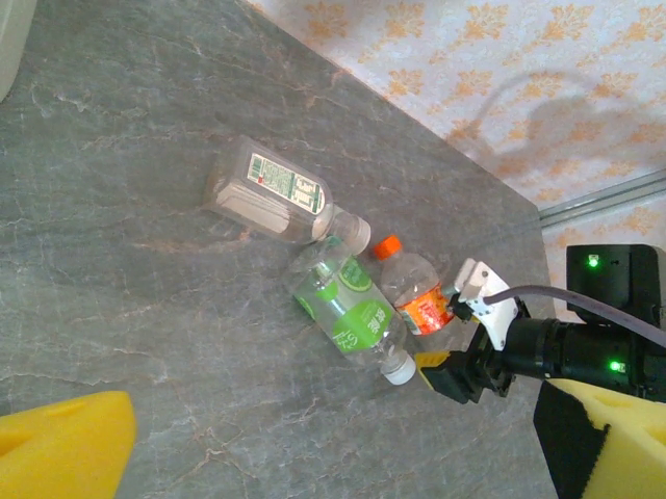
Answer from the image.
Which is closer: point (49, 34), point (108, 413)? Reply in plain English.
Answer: Closer: point (108, 413)
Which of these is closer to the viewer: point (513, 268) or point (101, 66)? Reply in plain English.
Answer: I'd say point (101, 66).
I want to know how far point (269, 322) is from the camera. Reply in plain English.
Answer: It's roughly 368 millimetres from the lens.
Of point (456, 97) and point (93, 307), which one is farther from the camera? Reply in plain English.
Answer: It's point (456, 97).
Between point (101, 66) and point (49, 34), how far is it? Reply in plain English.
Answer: Approximately 38 millimetres.
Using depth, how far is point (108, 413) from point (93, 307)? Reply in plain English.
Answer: Roughly 228 millimetres in a straight line.
